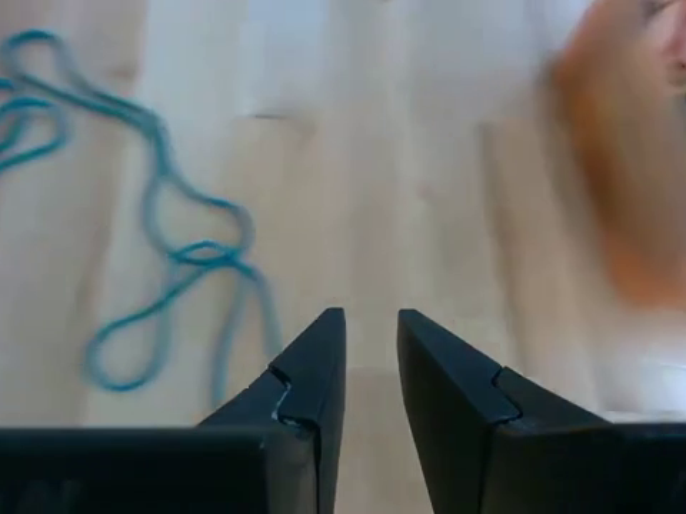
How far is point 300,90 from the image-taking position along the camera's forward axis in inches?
9.40

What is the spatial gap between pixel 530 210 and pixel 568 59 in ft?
0.35

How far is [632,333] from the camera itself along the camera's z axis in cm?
23.4

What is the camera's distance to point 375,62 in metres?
0.26

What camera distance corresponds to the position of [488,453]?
0.06 metres

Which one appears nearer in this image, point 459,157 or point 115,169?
point 115,169

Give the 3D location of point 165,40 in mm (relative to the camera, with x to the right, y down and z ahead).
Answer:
(-89, -109, 231)

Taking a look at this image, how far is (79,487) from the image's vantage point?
0.113 ft

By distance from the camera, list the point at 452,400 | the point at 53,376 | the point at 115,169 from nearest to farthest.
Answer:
the point at 452,400
the point at 53,376
the point at 115,169

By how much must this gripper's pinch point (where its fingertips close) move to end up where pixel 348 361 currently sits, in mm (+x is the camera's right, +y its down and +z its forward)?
(-7, 26, 87)

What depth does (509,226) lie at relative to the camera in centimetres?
23.9

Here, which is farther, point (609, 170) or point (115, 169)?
point (609, 170)

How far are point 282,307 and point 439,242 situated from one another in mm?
83

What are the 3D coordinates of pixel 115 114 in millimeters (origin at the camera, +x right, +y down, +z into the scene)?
(-104, -65, 210)

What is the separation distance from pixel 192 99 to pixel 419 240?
129 mm

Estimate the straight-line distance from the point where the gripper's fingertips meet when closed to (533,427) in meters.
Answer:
0.05

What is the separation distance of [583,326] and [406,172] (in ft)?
0.38

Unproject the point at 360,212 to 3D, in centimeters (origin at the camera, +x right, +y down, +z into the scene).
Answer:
(0.8, -2.2, 22.2)

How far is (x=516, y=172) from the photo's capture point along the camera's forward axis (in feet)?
0.83

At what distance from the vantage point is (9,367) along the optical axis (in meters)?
0.17

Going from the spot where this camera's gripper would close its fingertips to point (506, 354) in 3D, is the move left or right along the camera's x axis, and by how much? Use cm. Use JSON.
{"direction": "right", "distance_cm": 6.6}

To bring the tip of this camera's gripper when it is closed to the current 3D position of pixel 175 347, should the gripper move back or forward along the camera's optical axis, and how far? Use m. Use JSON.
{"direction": "forward", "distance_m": 0.073}

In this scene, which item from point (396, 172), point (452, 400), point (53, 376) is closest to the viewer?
point (452, 400)

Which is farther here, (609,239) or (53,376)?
(609,239)

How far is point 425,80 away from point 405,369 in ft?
0.67

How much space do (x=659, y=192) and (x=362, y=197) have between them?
5.31 inches

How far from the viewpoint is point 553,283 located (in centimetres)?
23.3
